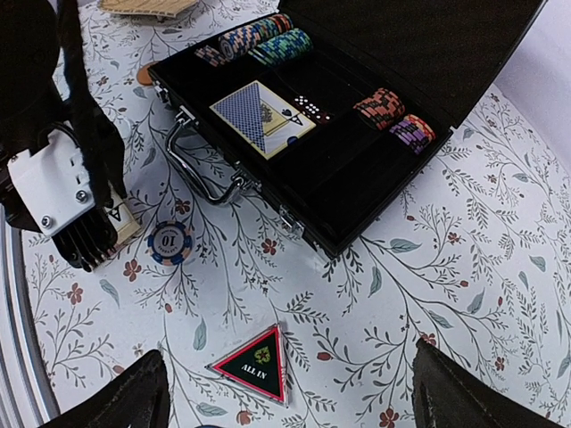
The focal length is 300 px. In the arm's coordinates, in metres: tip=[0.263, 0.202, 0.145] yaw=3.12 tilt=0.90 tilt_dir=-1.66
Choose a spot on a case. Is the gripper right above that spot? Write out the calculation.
Case: pixel (437, 53)
Spot straight below the gripper: (277, 359)
Gap right in the image ≈ 0.173 m
Gap up in the image ≈ 0.278 m
Image right, in the arm's axes = (cos(yaw), sin(yaw)) = (cos(3.12), sin(3.12)) = (-1.000, 0.022)
Image up, in the arm's axes = (-sin(yaw), cos(yaw)) = (-0.022, -1.000)
Move = gap right × image right + gap up × image up = 0.173 × (-1.000, 0.022) + 0.278 × (-0.022, -1.000) = (-0.179, -0.274) m
Goal = tip + move = (0.263, 0.202) + (-0.179, -0.274) = (0.084, -0.072) m
Length of the move = √((-0.179)² + (-0.274)²) = 0.327 m
Lined up (within 0.02 m)? 0.327 ≥ 0.02, so no
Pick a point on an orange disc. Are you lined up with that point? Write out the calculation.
Orange disc: pixel (141, 80)
Spot straight below the gripper: (277, 359)
Gap right in the image ≈ -0.174 m
Gap up in the image ≈ 0.311 m
Image right, in the arm's axes = (cos(yaw), sin(yaw)) = (cos(3.12), sin(3.12)) = (-1.000, 0.022)
Image up, in the arm's axes = (-sin(yaw), cos(yaw)) = (-0.022, -1.000)
Move = gap right × image right + gap up × image up = -0.174 × (-1.000, 0.022) + 0.311 × (-0.022, -1.000) = (0.167, -0.315) m
Goal = tip + move = (0.263, 0.202) + (0.167, -0.315) = (0.430, -0.113) m
Length of the move = √(0.167² + (-0.315)²) = 0.357 m
Lined up (within 0.02 m)? 0.357 ≥ 0.02, so no
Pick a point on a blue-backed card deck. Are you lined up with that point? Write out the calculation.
Blue-backed card deck: pixel (266, 120)
Spot straight below the gripper: (277, 359)
Gap right in the image ≈ -0.010 m
Gap up in the image ≈ 0.211 m
Image right, in the arm's axes = (cos(yaw), sin(yaw)) = (cos(3.12), sin(3.12)) = (-1.000, 0.022)
Image up, in the arm's axes = (-sin(yaw), cos(yaw)) = (-0.022, -1.000)
Move = gap right × image right + gap up × image up = -0.010 × (-1.000, 0.022) + 0.211 × (-0.022, -1.000) = (0.005, -0.211) m
Goal = tip + move = (0.263, 0.202) + (0.005, -0.211) = (0.268, -0.009) m
Length of the move = √(0.005² + (-0.211)²) = 0.211 m
Lined up (within 0.02 m)? 0.211 ≥ 0.02, so no
